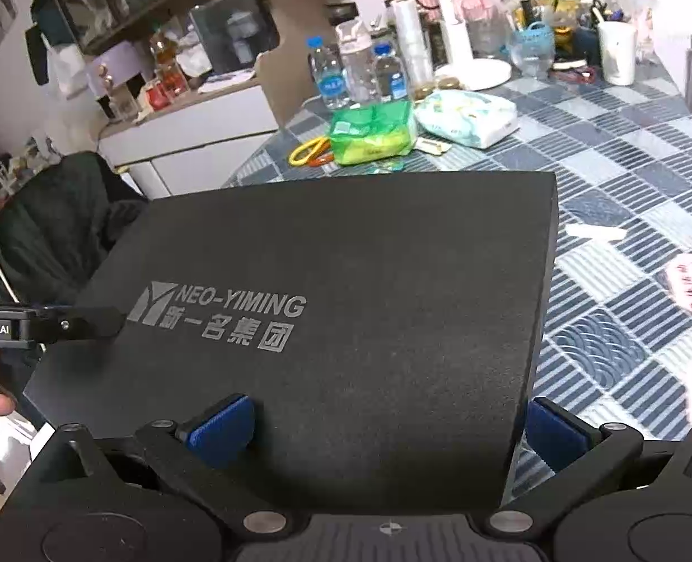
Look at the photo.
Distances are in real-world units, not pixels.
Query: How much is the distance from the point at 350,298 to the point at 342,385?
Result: Measured point to point, the point at 350,298 and the point at 342,385 are 0.037 meters apart.
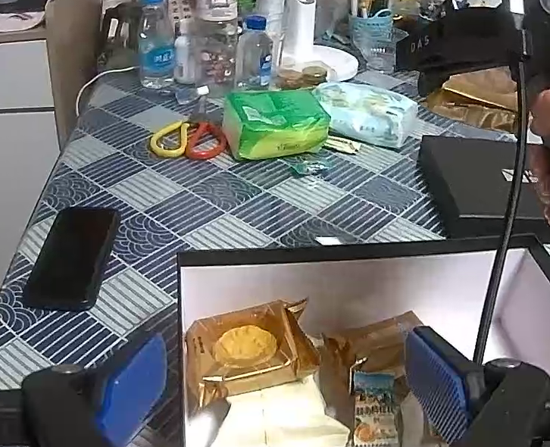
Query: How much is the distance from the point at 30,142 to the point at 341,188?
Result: Measured point to point, the point at 30,142 and the point at 341,188 are 0.658 meters apart.
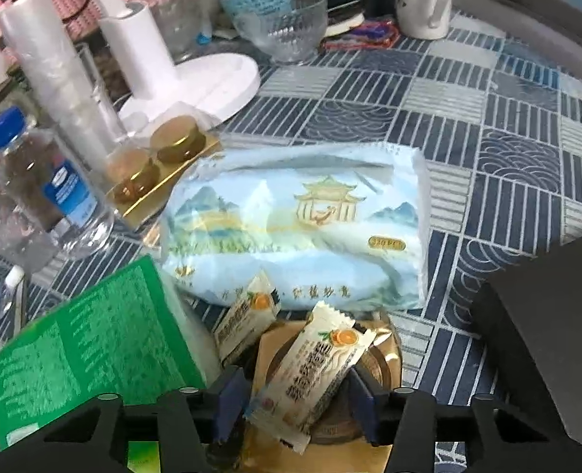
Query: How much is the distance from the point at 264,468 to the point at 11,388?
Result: Measured point to point, the point at 264,468 and the point at 11,388 are 0.148 meters apart.
